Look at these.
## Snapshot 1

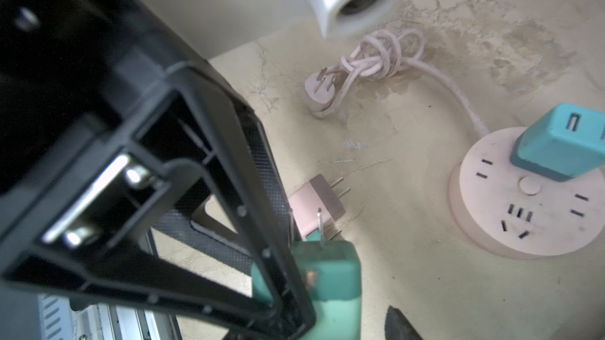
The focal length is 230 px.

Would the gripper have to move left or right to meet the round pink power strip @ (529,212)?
For the round pink power strip @ (529,212), it's right.
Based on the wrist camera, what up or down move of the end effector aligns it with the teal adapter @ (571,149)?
A correction of 0.05m up.
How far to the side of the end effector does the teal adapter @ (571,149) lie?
Best guess: 0.16m to the right.
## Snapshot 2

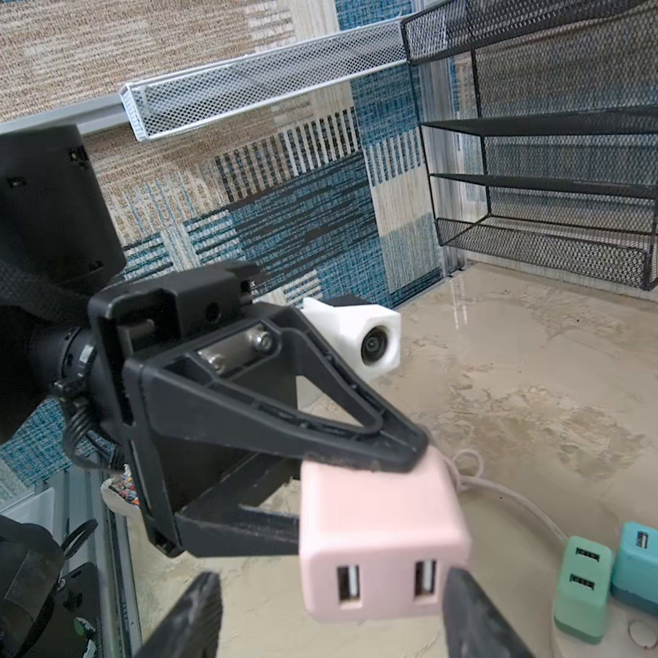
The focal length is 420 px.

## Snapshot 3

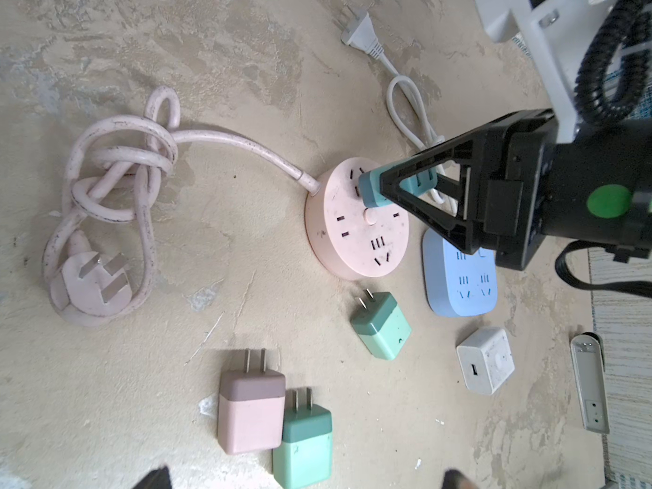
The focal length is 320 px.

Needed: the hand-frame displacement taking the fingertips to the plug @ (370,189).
Looks like 0.05m to the right, 0.03m up and 0.19m forward.
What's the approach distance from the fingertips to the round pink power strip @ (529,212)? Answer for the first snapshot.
0.09m along the approach axis.
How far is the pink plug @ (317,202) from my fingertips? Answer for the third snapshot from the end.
Around 0.12m, I'd say.
